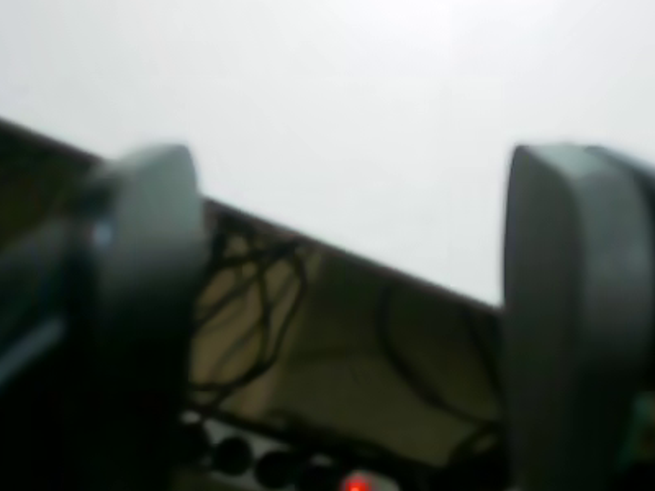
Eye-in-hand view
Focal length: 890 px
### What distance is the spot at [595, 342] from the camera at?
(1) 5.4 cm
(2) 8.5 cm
(2) 8.5 cm

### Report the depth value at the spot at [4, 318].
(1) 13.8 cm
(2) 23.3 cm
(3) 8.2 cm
(3) 8.2 cm

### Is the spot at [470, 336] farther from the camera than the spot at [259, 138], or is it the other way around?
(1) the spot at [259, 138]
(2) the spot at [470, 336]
(2) the spot at [470, 336]

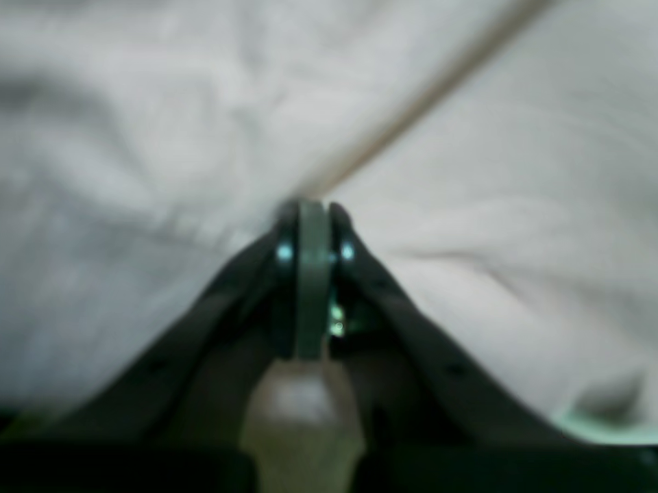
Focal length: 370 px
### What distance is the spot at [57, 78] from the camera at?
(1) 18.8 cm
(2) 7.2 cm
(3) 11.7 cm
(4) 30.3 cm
(3) 11.7 cm

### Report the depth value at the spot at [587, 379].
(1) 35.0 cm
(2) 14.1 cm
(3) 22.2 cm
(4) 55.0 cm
(2) 14.1 cm

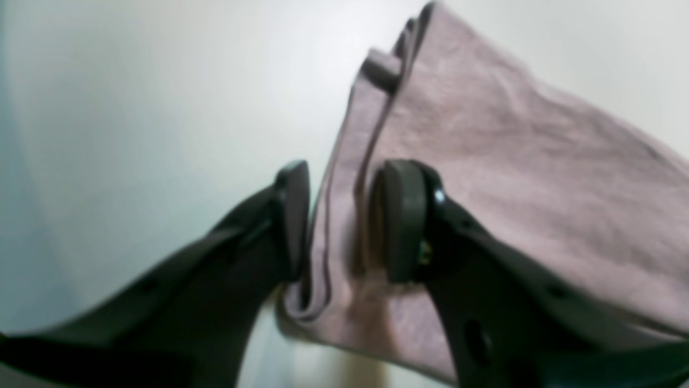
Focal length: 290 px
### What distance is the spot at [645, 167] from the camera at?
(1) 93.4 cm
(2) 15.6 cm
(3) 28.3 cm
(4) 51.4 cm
(2) 15.6 cm

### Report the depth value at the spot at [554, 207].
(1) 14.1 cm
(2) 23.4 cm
(1) 14.1 cm

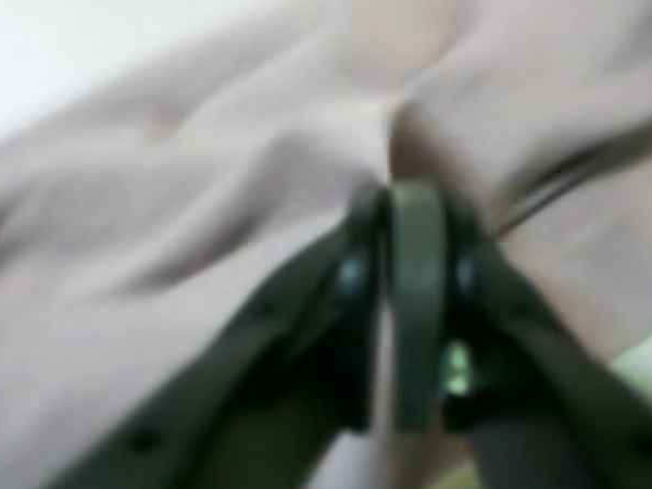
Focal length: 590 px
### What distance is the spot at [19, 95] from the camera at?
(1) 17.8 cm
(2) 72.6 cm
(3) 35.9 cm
(1) 17.8 cm

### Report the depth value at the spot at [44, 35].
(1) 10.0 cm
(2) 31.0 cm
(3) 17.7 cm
(3) 17.7 cm

